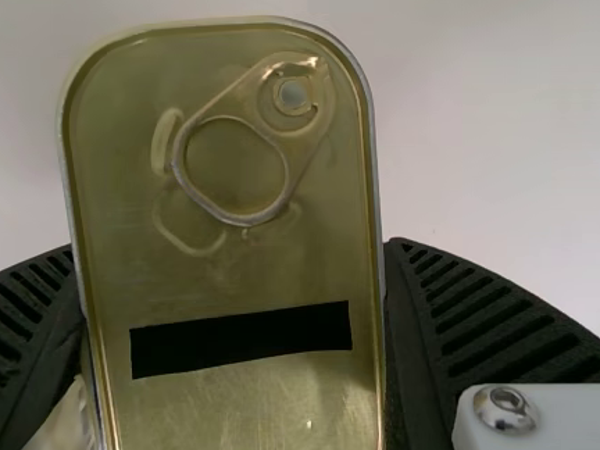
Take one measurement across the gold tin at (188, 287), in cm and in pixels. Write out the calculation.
Physical size ≈ 5.6 cm
Edge pixels: (81, 296), (382, 271)
Apparent size = sqrt((382 - 81)^2 + (296 - 271)^2) = 302 px
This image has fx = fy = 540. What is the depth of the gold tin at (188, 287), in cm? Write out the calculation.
Distance from the camera = focal length * physical size / apparent size = 540 * 5.6 / 302 = 10.0 cm
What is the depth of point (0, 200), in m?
0.220
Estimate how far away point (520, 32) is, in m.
0.256
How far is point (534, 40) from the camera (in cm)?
25.9
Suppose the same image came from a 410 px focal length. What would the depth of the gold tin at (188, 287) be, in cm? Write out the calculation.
Distance from the camera = focal length * physical size / apparent size = 410 * 5.6 / 302 = 7.6 cm
